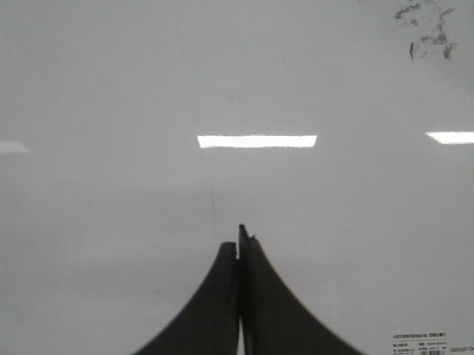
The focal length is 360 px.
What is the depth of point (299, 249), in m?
0.32
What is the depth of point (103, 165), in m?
0.31
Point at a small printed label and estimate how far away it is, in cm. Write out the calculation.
Location: (410, 343)
Edge pixels: (392, 343), (447, 343)
Size in the image = 447 − 392 = 55 px
True size ≈ 5.1 cm
Distance from the camera = focal length × true size / size in the image = 360 × 5.1 / 55 = 33.4 cm
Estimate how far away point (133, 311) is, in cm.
31.2
